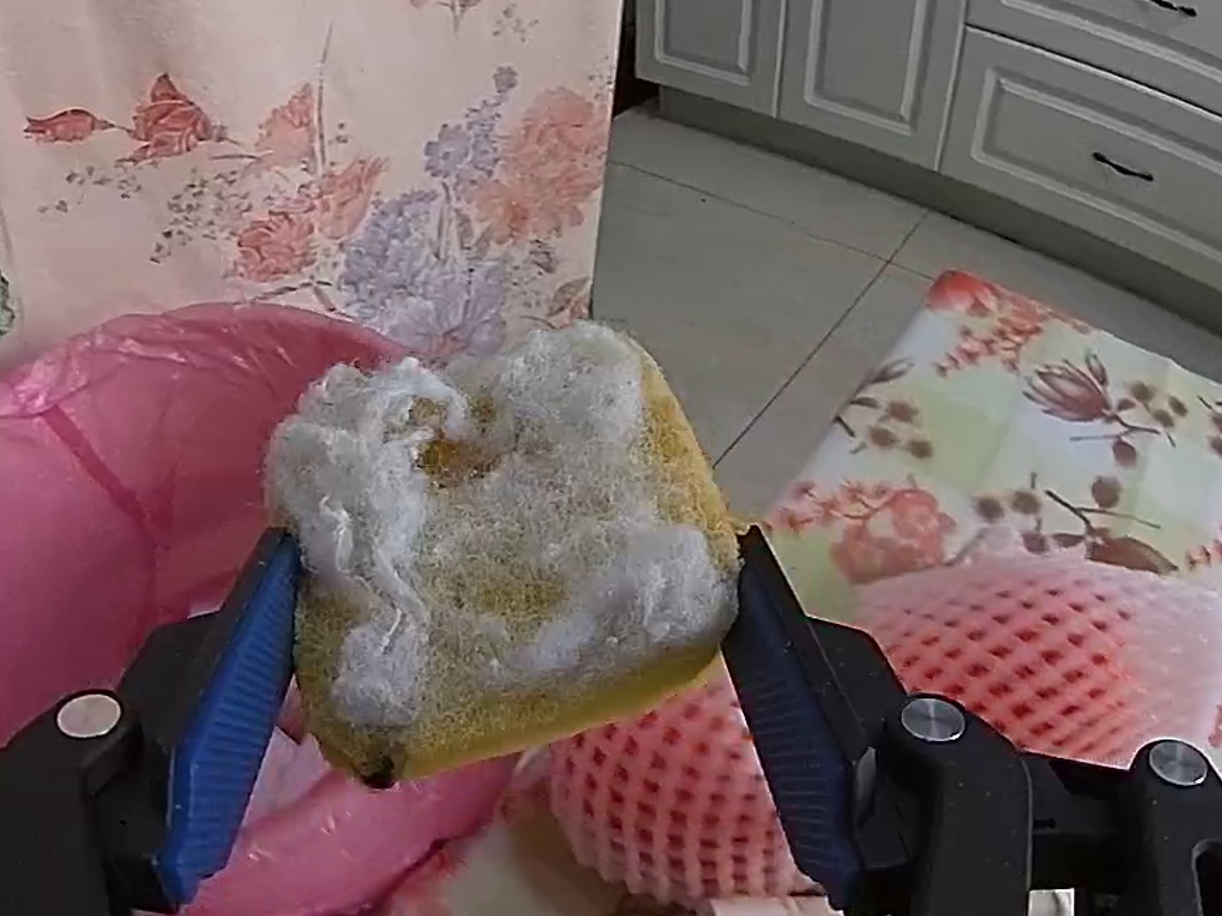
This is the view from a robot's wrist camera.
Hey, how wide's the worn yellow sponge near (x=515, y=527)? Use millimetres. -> approximately 57 millimetres
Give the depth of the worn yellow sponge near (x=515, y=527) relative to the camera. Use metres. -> approximately 0.112 metres
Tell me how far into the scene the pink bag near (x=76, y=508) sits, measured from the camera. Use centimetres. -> approximately 35.0 centimetres
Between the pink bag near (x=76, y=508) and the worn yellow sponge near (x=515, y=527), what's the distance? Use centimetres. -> approximately 31.2 centimetres
